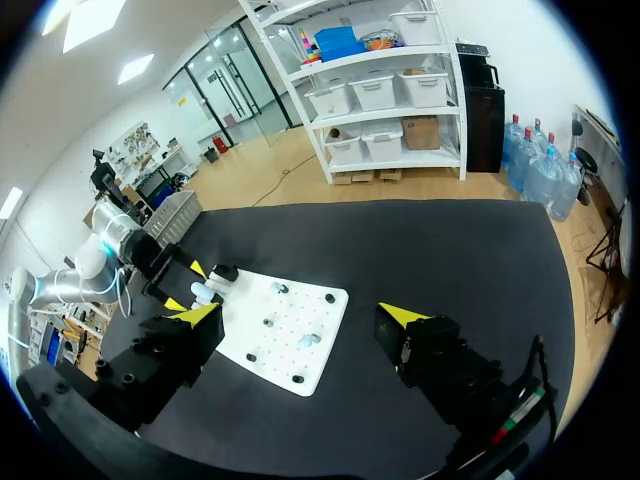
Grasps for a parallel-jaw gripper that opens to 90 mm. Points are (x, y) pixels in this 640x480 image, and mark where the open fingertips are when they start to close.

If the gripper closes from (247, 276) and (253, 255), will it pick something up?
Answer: No

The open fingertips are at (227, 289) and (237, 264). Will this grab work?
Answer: Yes

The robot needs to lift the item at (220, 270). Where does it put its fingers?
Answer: [[217, 277], [243, 271]]

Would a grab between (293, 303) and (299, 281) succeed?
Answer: No

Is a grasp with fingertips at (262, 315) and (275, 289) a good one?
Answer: No

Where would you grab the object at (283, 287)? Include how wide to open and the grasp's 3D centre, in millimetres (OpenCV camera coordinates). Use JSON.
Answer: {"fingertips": [[275, 298], [283, 279]], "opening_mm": 34, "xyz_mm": [-44, 89, 329]}

